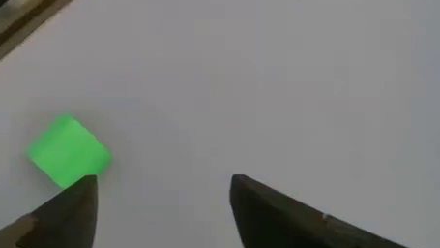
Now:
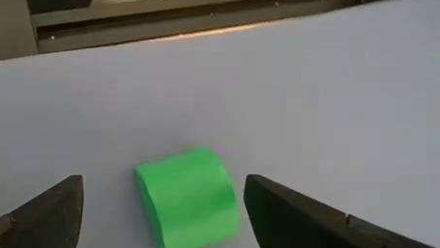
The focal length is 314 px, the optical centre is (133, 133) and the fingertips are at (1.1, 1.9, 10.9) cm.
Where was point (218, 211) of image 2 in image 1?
[84, 152]
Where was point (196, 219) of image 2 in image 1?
[75, 163]
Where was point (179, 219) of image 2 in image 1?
[63, 169]
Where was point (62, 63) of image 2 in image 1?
out of view
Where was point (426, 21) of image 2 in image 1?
out of view
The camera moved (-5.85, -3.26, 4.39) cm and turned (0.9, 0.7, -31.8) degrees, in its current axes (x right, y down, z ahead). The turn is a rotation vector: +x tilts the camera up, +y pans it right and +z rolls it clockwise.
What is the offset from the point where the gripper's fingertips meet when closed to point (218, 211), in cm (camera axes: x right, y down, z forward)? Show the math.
Same point in image 1: (84, 152)
Lens distortion: small
Corrected for the turn = (84, 152) rotated by (-0.9, -0.7, 31.8) degrees = (76, 127)
Disparity in x = 76 - 218 = -142 px
Pixels from centre = 76 - 133 = -57 px
Depth = (focal length × move right - pixels from centre × move ahead) / disparity = (314 × (-5.85) - (-57) × 4.39) / (-142) = (-1836.9 - (-250.23)) / (-142) = -1586.67 / (-142) = 11.2 cm
Right of the camera = (x - centre x) × depth / focal length = (218 - 133) × 11.2 / 314 = 3.0 cm
Down from the camera = (y - centre y) × depth / focal length = (211 - 133) × 11.2 / 314 = 2.8 cm
From the fingertips = (right, down, depth) - fingertips = (3.0, 2.8, 11.2) - (1.1, 1.9, 10.9) = (1.9, 0.9, 0.3) cm
Would the fingertips close on that exact spot? yes
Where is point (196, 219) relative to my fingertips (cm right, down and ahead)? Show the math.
Same point in image 1: (75, 163)
Lens distortion: small
Corrected for the turn = (75, 163) rotated by (-0.9, -0.7, 31.8) degrees = (63, 132)
Disparity in x = 63 - 196 = -133 px
Pixels from centre = 63 - 133 = -70 px
Depth = (focal length × move right - pixels from centre × move ahead) / disparity = (314 × (-5.85) - (-70) × 4.39) / (-133) = (-1836.9 - (-307.3)) / (-133) = -1529.6 / (-133) = 11.5 cm
Right of the camera = (x - centre x) × depth / focal length = (196 - 133) × 11.5 / 314 = 2.3 cm
Down from the camera = (y - centre y) × depth / focal length = (219 - 133) × 11.5 / 314 = 3.1 cm
From the fingertips = (right, down, depth) - fingertips = (2.3, 3.1, 11.5) - (1.1, 1.9, 10.9) = (1.2, 1.2, 0.6) cm
Would the fingertips close on that exact spot? maybe
